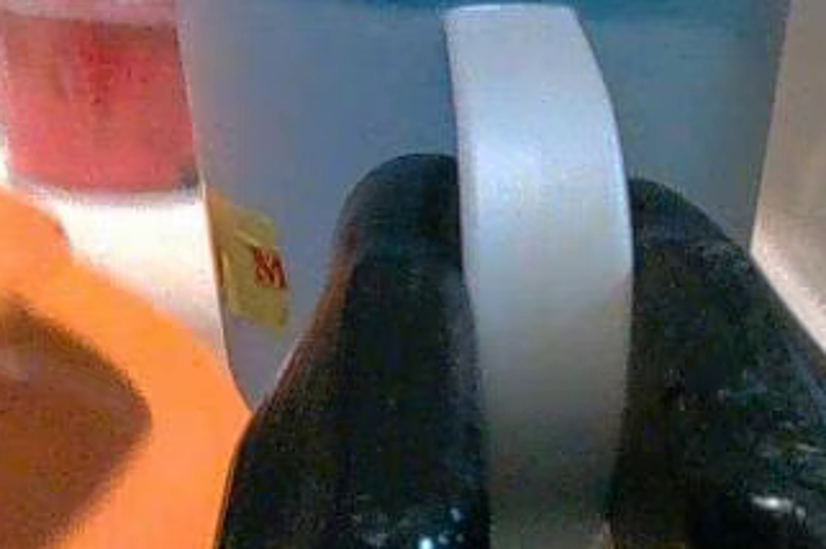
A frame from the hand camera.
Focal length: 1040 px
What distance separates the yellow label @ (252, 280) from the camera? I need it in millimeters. 141
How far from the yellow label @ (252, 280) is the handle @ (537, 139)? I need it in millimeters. 74
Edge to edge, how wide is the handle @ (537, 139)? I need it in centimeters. 1.1
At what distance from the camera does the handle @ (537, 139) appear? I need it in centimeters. 7.7
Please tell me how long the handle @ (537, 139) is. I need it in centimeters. 4.6
